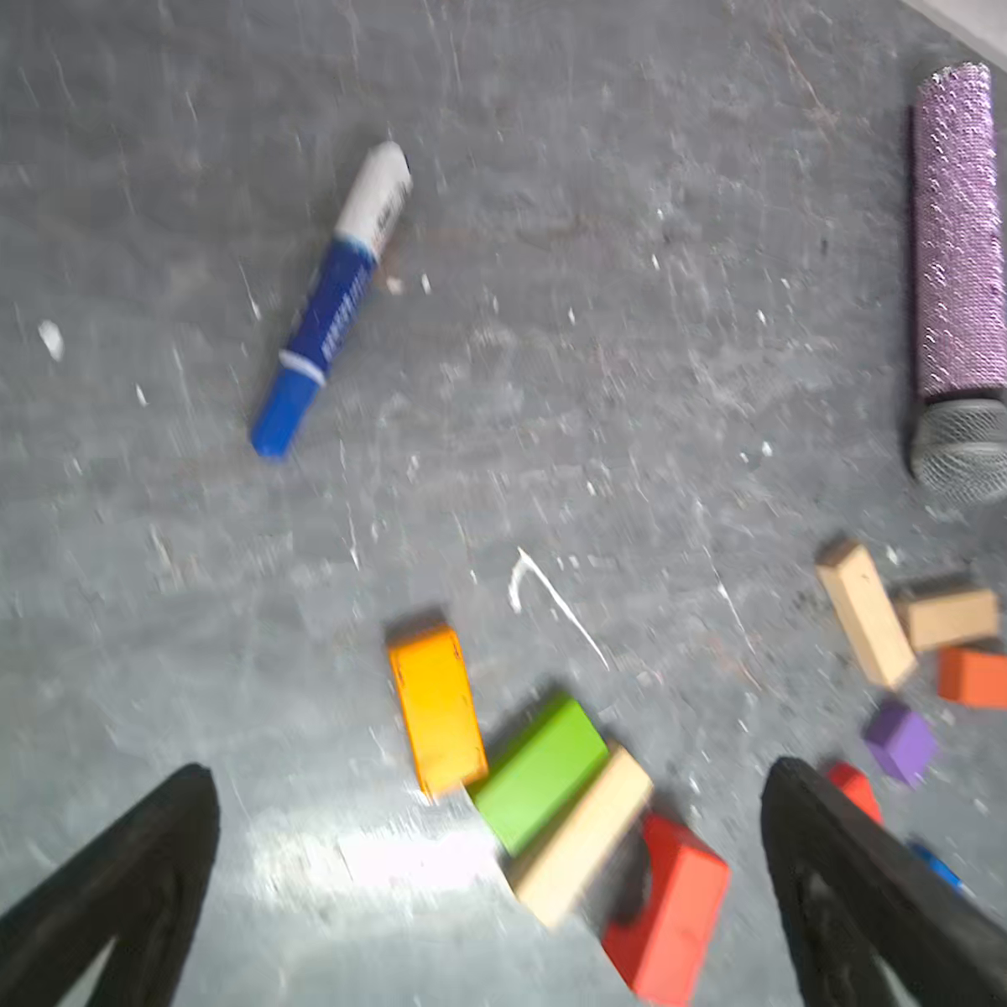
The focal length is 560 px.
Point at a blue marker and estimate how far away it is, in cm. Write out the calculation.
Location: (332, 295)
Opposite edges: (264, 458), (399, 147)
Span in pixels = √((399 - 264)² + (458 - 147)²) = 339 px
True span ≈ 13.0 cm
Depth = focal length × true span / span in pixels = 560 × 13.0 / 339 = 21.5 cm
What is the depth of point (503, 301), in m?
0.266
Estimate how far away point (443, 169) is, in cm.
25.8
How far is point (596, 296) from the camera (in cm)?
28.2
